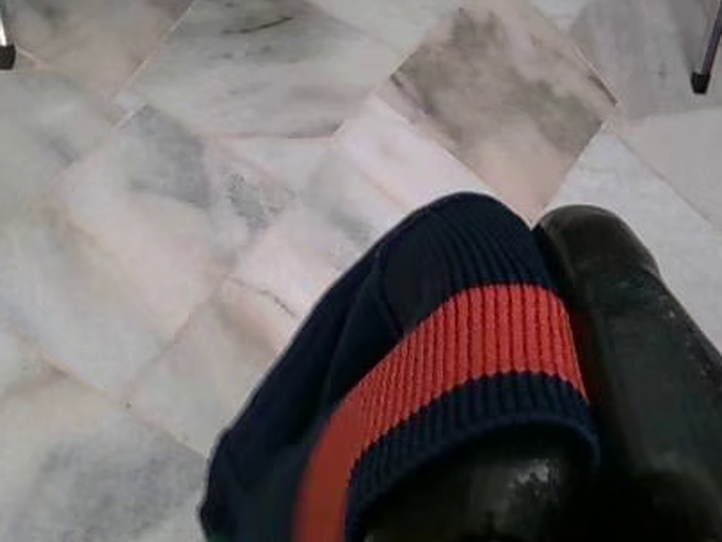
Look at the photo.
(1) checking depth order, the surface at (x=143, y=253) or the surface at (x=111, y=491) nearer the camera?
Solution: surface at (x=111, y=491)
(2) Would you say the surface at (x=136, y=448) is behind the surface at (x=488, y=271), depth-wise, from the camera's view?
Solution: yes
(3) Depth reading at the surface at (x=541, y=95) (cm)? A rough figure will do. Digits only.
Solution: 106
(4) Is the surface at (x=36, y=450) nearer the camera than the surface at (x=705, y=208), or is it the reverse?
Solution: surface at (x=36, y=450)
